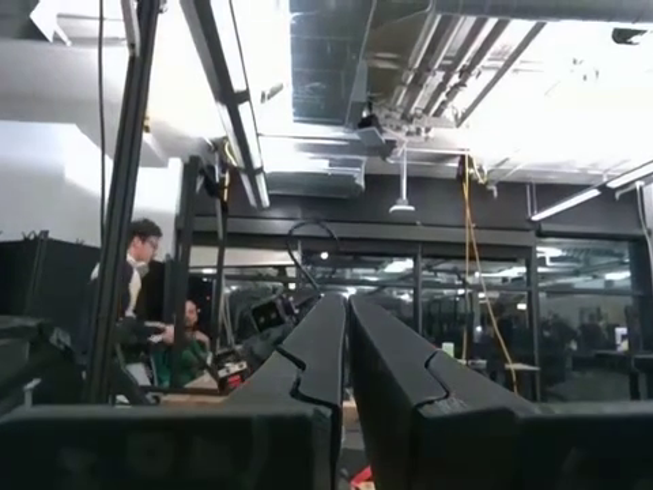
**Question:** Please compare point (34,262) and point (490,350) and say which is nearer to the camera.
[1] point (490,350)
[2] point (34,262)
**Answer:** 2

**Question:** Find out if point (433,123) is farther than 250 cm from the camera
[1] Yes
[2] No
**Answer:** 1

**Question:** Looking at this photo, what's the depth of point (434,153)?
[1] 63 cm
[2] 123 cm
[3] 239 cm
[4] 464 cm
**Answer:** 4

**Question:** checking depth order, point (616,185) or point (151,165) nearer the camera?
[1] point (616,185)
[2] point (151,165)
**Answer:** 2

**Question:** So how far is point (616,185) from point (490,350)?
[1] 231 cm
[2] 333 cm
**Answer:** 1

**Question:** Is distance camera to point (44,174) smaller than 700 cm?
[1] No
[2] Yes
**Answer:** 2

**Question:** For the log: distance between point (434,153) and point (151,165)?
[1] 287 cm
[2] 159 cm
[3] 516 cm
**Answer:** 1

